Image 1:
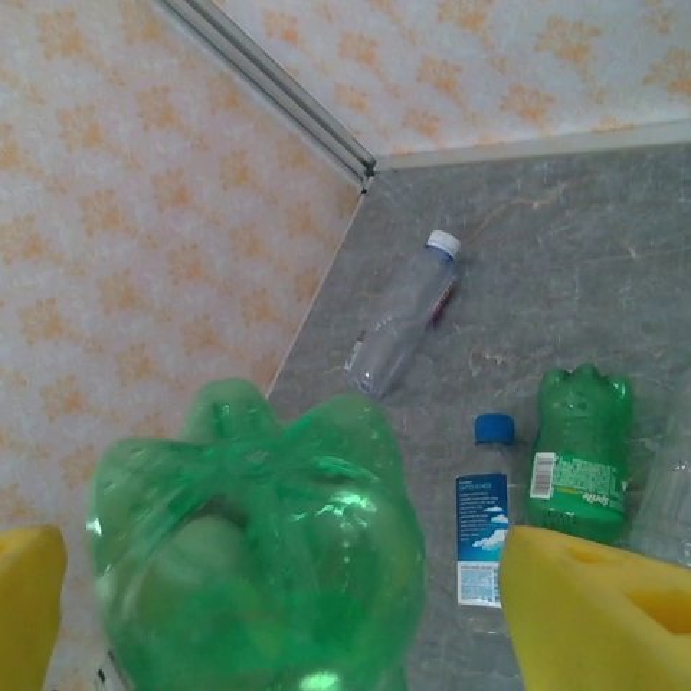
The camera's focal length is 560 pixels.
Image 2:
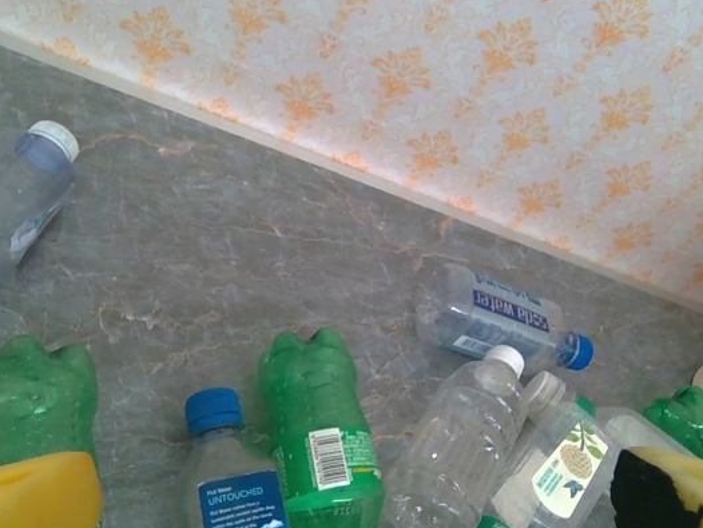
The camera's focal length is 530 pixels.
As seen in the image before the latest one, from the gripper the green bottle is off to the right.
